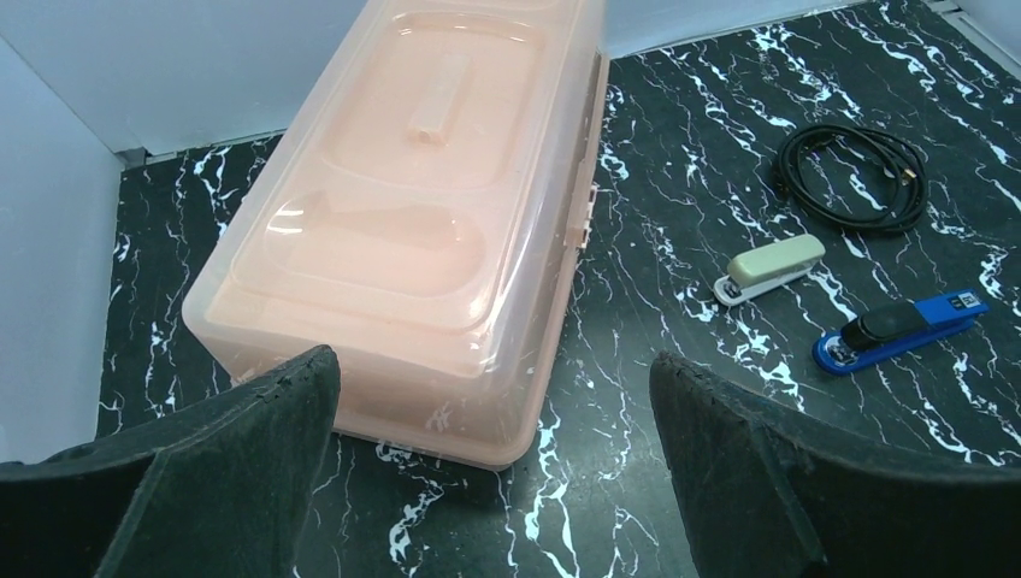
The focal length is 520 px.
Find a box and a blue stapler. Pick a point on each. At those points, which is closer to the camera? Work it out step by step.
Box: at (395, 255), depth: about 29.3 cm
Blue stapler: at (902, 325), depth: about 42.6 cm
Comparison: 29.3 < 42.6
Closer: box
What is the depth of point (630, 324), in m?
0.499
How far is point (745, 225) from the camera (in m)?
0.552
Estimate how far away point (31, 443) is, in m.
0.415
